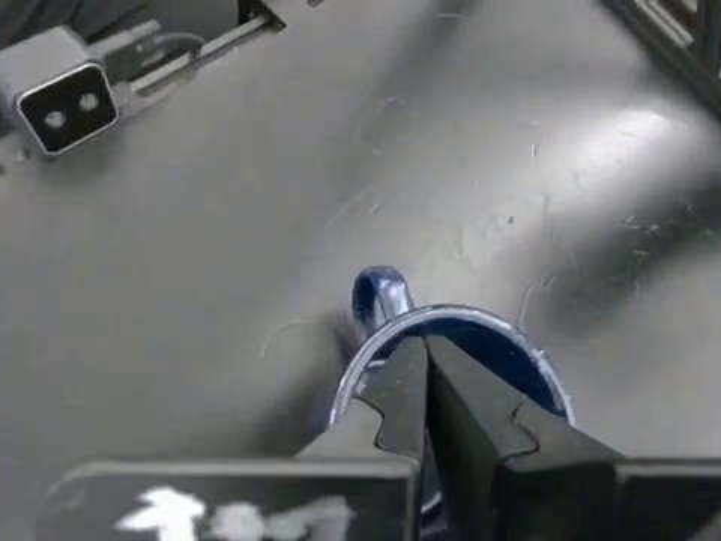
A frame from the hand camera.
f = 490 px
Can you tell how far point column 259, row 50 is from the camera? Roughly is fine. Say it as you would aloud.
thirty-one centimetres

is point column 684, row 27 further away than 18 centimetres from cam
yes

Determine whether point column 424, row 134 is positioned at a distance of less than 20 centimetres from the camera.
no

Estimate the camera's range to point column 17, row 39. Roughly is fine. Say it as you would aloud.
fifty-three centimetres

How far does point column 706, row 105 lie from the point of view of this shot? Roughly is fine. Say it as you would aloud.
forty centimetres

